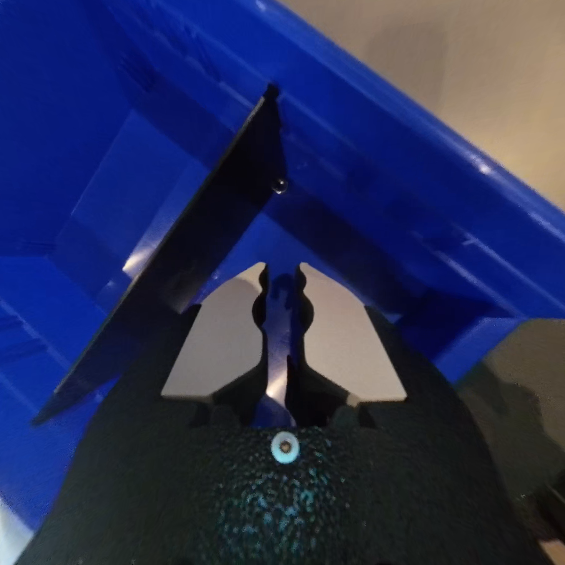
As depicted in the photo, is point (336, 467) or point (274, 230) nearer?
point (336, 467)

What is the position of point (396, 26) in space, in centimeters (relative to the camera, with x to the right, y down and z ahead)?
(7.4, -16.8, 15.5)

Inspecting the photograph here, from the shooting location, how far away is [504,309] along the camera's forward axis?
4.46 inches

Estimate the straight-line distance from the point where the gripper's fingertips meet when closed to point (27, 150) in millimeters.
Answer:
181

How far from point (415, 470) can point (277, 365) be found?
140 mm

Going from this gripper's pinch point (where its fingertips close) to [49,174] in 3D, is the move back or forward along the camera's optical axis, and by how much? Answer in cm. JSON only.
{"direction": "forward", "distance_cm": 2.5}

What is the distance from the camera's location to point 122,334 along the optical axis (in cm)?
12.7

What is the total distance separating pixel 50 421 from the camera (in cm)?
12.5

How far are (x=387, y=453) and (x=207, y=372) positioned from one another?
0.160 feet

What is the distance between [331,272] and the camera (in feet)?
0.556

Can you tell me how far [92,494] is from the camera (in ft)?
0.150

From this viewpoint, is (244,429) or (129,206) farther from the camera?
(129,206)

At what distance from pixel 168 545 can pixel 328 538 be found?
26mm

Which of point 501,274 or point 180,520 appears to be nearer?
point 180,520

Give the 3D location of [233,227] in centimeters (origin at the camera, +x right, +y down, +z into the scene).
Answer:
(-3.2, -3.6, 15.3)

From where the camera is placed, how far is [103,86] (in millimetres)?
161

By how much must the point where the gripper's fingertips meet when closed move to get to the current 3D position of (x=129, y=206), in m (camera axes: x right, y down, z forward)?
(-0.124, -0.052, 0.047)

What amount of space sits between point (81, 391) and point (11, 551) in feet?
0.841

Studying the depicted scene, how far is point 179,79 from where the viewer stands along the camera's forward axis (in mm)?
164

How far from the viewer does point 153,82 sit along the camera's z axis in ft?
0.592

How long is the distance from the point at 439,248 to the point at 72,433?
213 millimetres

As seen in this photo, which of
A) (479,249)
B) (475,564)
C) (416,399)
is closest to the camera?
(475,564)

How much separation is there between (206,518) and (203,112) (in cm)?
22.0

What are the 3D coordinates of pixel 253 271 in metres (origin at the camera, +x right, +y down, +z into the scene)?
(-0.014, -0.005, 0.116)

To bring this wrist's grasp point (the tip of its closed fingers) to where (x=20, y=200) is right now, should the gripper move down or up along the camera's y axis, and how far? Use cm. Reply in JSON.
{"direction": "up", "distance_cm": 4.8}

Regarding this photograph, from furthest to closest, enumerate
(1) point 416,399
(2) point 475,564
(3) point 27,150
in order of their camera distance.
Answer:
(3) point 27,150 > (1) point 416,399 > (2) point 475,564

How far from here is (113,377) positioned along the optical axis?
155 mm
